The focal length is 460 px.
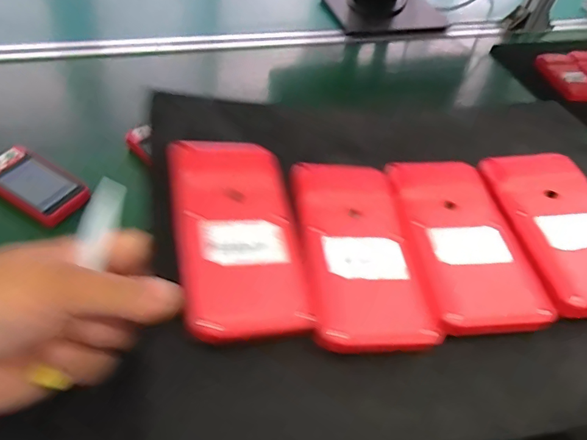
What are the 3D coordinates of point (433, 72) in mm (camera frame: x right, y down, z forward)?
(282, -300, 951)

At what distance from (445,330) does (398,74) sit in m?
0.791

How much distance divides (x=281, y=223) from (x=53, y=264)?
122 mm

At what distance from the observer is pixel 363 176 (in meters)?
0.302

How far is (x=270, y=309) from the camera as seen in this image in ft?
0.762

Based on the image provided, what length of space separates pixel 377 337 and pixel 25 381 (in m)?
0.175

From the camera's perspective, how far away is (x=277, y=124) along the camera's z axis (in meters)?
0.342

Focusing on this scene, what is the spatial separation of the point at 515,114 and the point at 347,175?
0.177 metres

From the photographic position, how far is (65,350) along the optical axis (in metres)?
0.219

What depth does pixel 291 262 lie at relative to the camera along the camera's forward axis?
25.2 centimetres

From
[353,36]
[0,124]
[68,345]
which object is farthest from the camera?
[353,36]

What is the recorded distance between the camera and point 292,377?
23.2cm

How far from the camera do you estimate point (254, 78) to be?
0.886m

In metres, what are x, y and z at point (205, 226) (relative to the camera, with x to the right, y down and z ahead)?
(-0.047, 0.003, 0.242)

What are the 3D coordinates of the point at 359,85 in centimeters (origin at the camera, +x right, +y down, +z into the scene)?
(12.2, -25.1, 86.4)

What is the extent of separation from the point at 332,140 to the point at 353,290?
0.143 meters

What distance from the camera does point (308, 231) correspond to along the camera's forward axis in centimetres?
26.6

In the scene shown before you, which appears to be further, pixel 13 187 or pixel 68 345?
pixel 13 187

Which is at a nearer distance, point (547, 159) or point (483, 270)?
point (483, 270)

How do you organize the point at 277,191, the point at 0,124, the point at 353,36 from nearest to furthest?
the point at 277,191 < the point at 0,124 < the point at 353,36

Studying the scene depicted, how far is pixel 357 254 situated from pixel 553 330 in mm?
110

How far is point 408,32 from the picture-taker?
0.962 m
